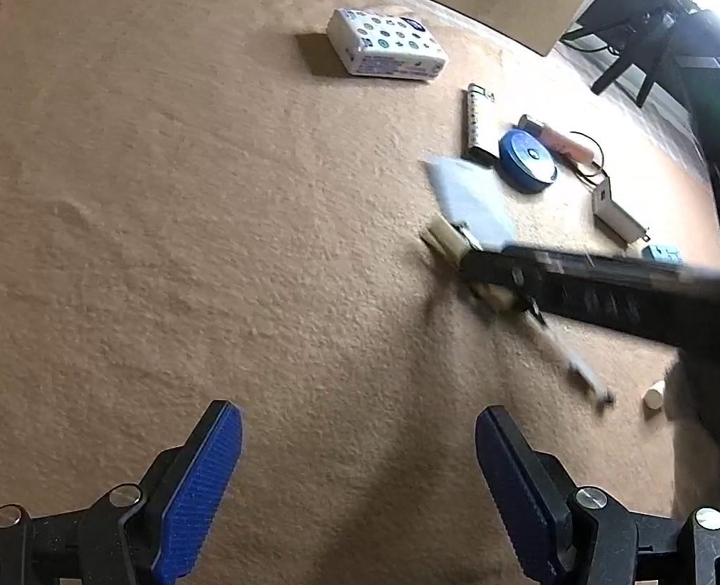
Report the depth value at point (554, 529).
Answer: About 6.6cm
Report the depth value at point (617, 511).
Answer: About 6.7cm
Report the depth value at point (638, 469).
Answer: About 22.6cm
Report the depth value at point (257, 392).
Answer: About 16.8cm
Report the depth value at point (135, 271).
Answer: About 16.8cm
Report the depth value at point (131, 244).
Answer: About 17.1cm
